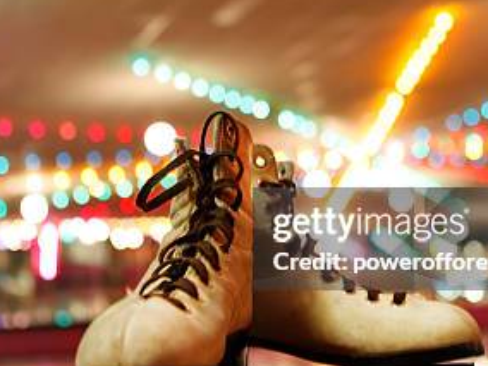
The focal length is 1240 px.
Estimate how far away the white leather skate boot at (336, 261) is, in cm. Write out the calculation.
Edge pixels: (250, 334), (481, 334)
Real span: about 28.1 cm
Apparent span = 481 - 250 = 231 px
Distance = focal length * real span / apparent span = 1240 * 28.1 / 231 = 150.8 cm
